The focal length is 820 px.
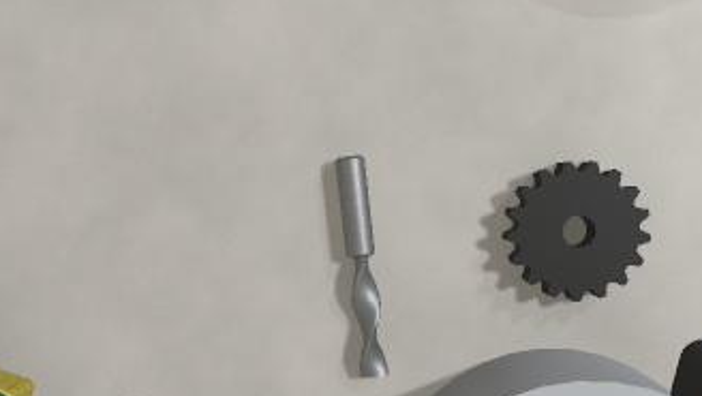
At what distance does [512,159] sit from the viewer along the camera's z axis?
0.905ft

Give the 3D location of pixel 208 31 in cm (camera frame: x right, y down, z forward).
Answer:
(-4.8, -5.5, 27.7)

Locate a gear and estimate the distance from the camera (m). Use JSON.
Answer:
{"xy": [600, 240], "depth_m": 0.265}

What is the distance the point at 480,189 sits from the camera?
10.87 inches

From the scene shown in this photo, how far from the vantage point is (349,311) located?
277 millimetres

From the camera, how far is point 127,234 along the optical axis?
0.278 m

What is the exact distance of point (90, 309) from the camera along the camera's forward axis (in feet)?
0.913

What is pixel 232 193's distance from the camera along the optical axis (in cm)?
27.7

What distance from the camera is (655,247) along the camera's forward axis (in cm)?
27.5

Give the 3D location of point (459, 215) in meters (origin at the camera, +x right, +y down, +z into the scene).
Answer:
(0.036, 0.006, 0.276)

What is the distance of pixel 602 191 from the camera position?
264mm
